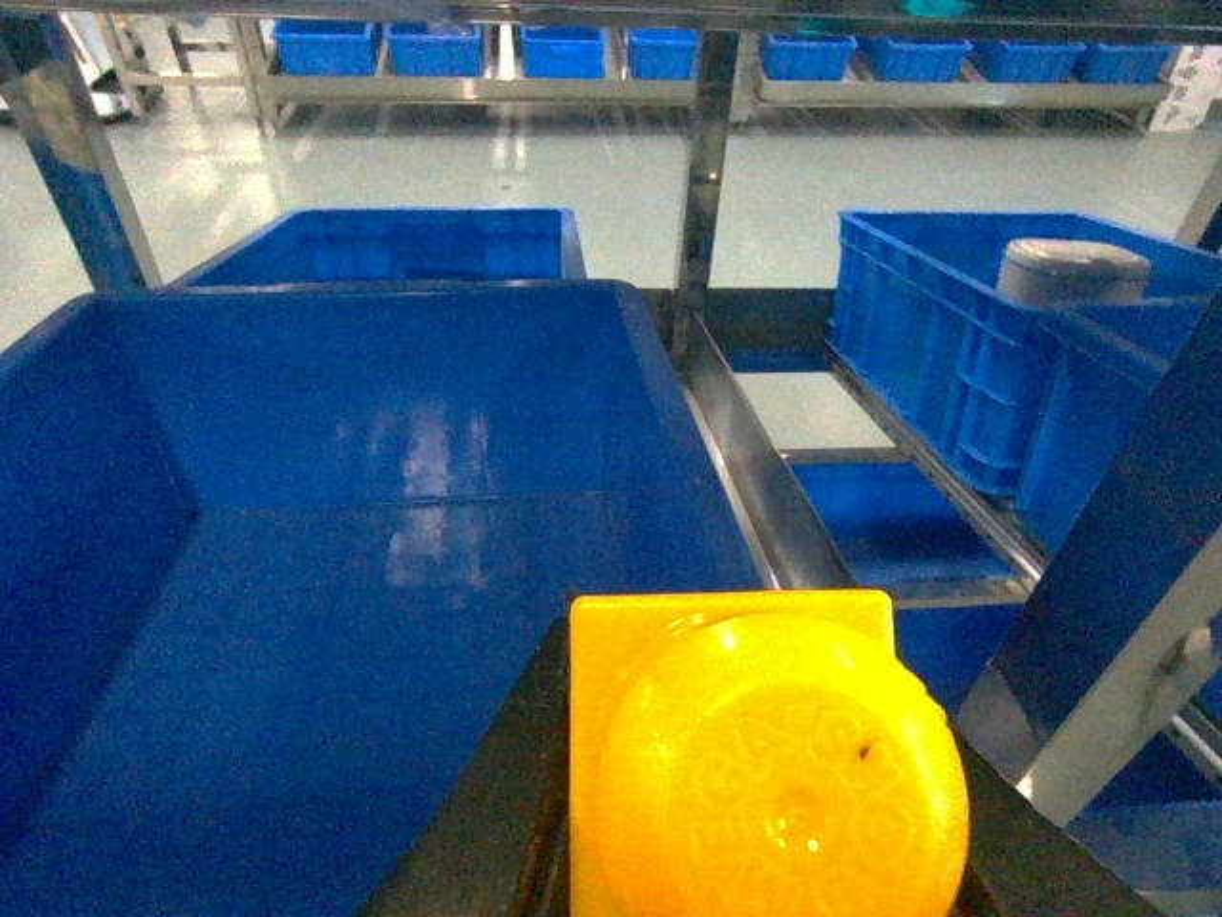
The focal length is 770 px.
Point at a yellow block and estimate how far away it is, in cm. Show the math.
Location: (764, 767)
Opposite edges: (571, 752), (959, 752)
Apparent span = 959 - 571 = 388 px
Physical span ≈ 3.3 cm
Depth = focal length × physical span / apparent span = 770 × 3.3 / 388 = 6.5 cm
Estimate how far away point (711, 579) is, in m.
0.289
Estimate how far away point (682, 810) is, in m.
0.062
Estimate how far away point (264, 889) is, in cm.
35.2
